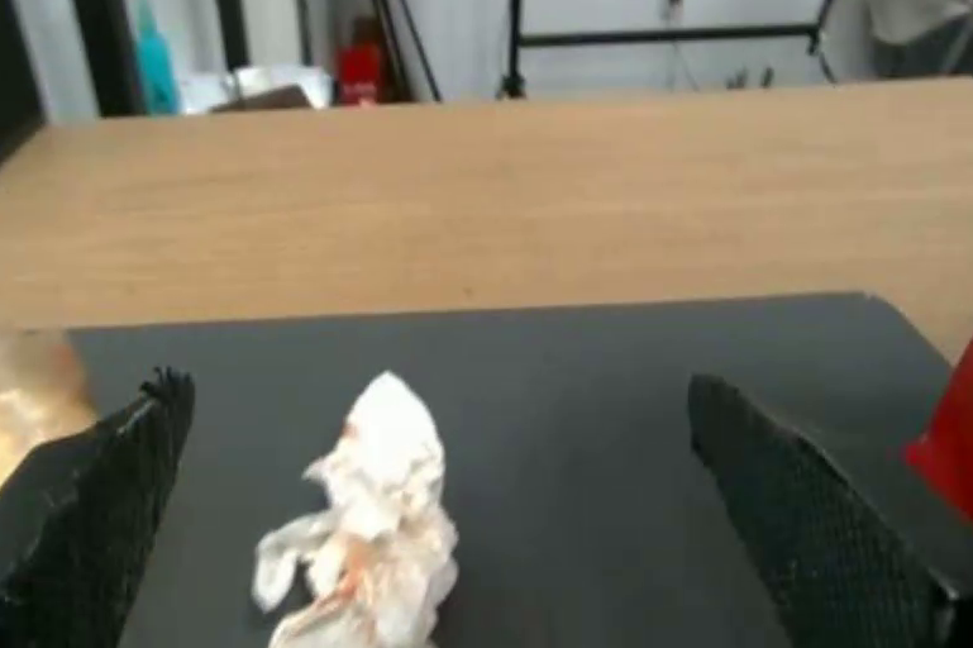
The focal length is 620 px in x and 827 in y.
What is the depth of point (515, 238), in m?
0.351
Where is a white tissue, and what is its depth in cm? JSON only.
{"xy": [372, 554], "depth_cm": 18.2}
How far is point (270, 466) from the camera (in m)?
0.238
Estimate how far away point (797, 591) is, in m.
0.093
